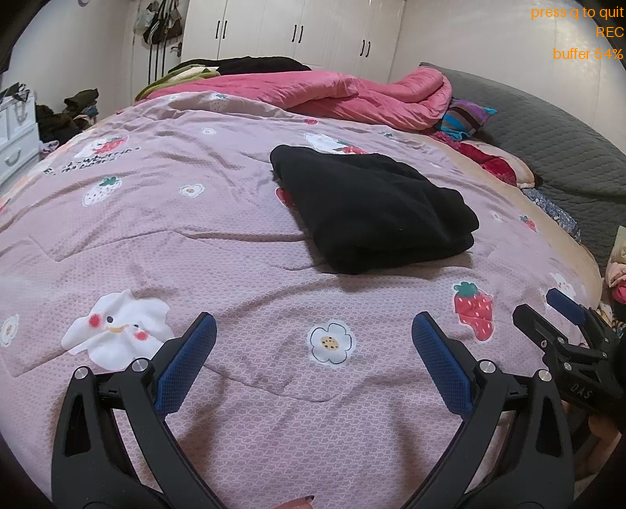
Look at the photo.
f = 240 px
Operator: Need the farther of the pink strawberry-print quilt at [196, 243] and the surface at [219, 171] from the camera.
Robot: The surface at [219, 171]
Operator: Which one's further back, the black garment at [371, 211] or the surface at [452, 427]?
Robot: The black garment at [371, 211]
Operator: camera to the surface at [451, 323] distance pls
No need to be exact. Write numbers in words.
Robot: Seven inches
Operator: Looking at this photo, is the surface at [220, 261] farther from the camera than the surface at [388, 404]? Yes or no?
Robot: Yes
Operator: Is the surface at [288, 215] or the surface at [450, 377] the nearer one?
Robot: The surface at [450, 377]
